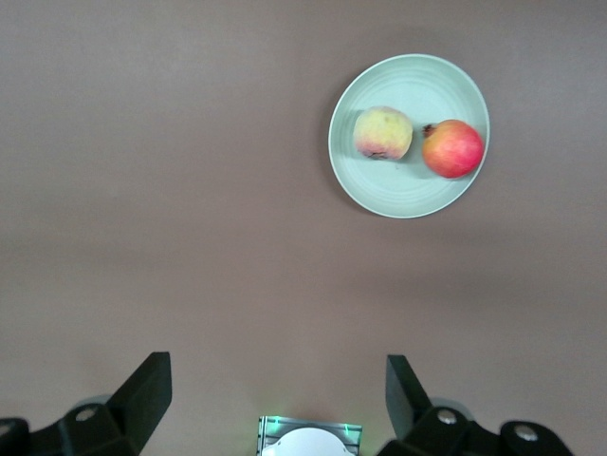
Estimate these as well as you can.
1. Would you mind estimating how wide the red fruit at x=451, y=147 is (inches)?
approx. 3.1 in
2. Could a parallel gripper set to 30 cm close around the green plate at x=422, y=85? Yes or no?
yes
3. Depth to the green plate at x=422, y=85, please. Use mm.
approx. 515 mm
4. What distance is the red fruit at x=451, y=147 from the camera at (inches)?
approx. 18.7 in
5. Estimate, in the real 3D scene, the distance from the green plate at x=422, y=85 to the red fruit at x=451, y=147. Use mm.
approx. 107 mm
